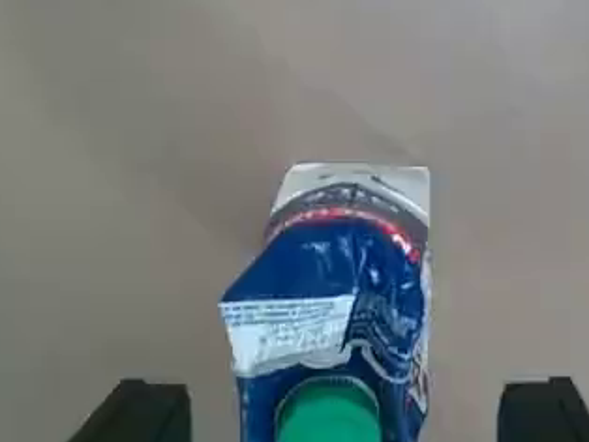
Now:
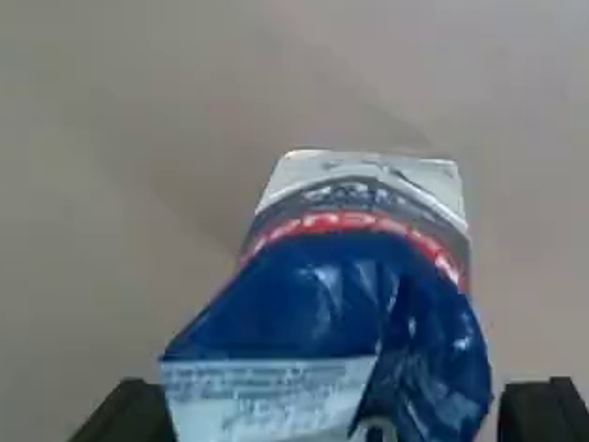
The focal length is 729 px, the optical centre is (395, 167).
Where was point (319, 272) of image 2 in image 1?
[316, 245]
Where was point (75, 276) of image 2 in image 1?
[125, 273]
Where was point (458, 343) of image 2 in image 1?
[404, 285]
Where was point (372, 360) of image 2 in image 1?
[351, 299]
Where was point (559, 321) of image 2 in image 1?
[521, 294]
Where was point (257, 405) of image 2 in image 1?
[280, 328]
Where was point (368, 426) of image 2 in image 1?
[352, 345]
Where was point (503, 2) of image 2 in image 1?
[461, 38]
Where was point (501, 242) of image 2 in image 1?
[470, 231]
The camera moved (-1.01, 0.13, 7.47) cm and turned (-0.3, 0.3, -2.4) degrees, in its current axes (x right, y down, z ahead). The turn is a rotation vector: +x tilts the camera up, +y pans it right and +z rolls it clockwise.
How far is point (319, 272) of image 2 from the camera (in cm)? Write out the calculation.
Match in image 1: (316, 245)
Lens distortion: small
Without the rotation = (316, 245) rotated by (0.3, -0.3, 2.4) degrees = (309, 238)
Disparity in y = 238 - 272 = -34 px
Pixels from centre = 238 - 167 = 71 px
Depth = (focal length × move down - pixels from centre × move ahead) / disparity = (729 × 0.13 - 71 × 7.47) / (-34) = (94.77 - 530.37) / (-34) = -435.6 / (-34) = 12.8 cm
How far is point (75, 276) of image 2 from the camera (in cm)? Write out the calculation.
Match in image 1: (125, 273)
Lens distortion: small
Without the rotation = (125, 273) rotated by (0.3, -0.3, 2.4) degrees = (117, 258)
Disparity in x = 117 - 75 = 42 px
Pixels from centre = 117 - 395 = -278 px
Depth = (focal length × move right - pixels from centre × move ahead) / disparity = (729 × (-1.01) - (-278) × 7.47) / 42 = (-736.29 - (-2076.66)) / 42 = 1340.37 / 42 = 31.9 cm
